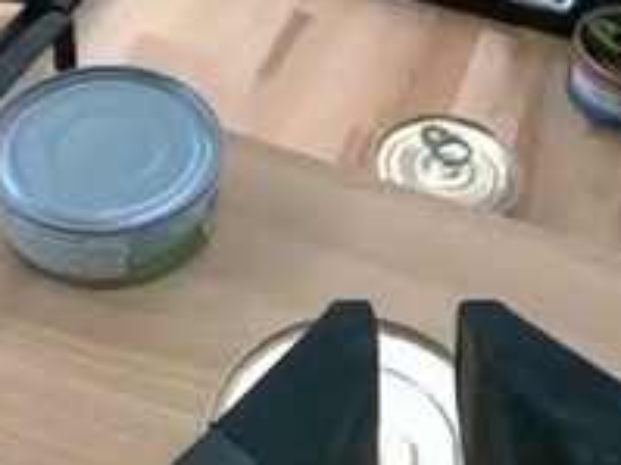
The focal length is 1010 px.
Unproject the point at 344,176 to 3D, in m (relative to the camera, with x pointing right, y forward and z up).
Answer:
(0.014, 0.411, 0.023)

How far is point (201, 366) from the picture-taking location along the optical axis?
1.141 ft

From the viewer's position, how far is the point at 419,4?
73.7 cm

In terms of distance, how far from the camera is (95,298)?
1.193 ft

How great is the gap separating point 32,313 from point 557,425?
0.30 metres

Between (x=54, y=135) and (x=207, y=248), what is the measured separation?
70mm

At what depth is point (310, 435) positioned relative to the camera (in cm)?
7.4

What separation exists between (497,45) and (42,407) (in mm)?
478

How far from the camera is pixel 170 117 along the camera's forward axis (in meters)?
0.38

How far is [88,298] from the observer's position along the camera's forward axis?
1.192ft

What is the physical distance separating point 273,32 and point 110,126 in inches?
13.60

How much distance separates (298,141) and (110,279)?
0.930ft

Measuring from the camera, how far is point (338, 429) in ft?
0.25

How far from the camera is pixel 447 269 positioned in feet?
1.26

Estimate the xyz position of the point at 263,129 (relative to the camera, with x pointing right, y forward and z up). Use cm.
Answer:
(-3.0, 63.6, 6.5)

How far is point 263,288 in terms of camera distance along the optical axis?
1.220ft

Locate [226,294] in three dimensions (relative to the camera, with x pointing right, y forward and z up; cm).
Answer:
(-3.0, 36.9, -2.2)
